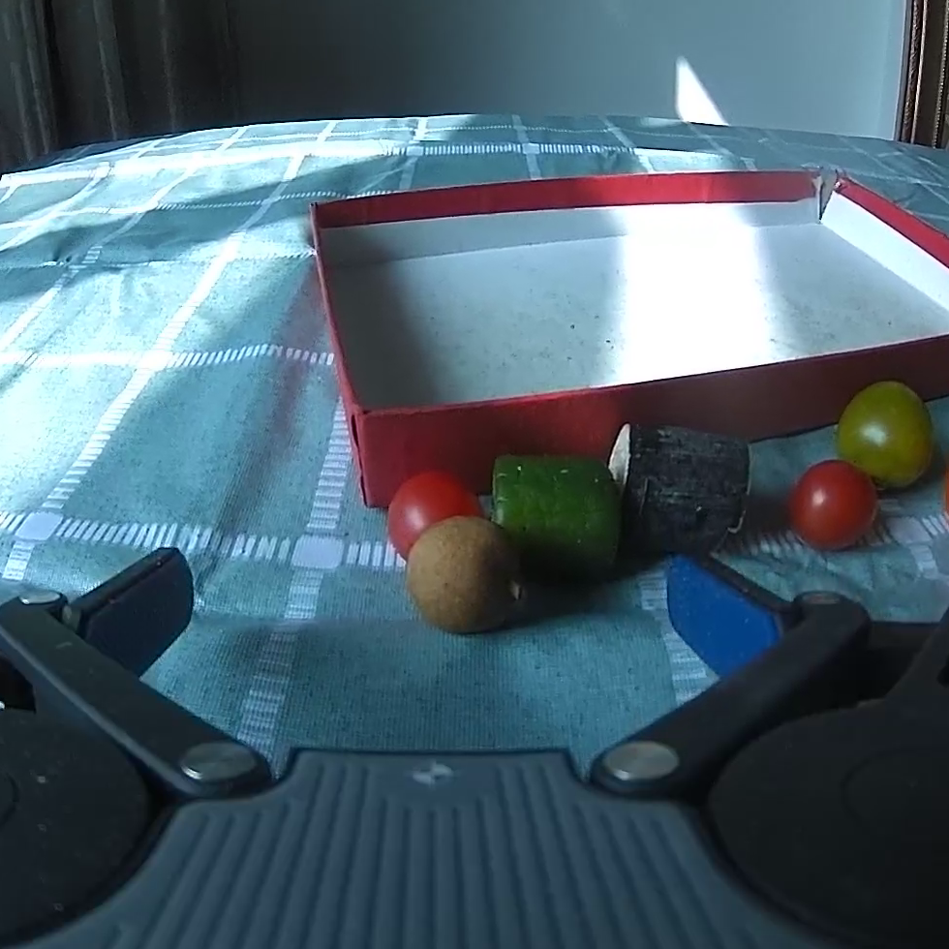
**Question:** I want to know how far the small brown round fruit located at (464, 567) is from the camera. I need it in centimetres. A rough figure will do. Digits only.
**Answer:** 15

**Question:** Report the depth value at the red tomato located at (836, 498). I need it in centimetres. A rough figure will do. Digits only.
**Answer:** 18

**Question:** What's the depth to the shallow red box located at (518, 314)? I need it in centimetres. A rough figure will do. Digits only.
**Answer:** 31

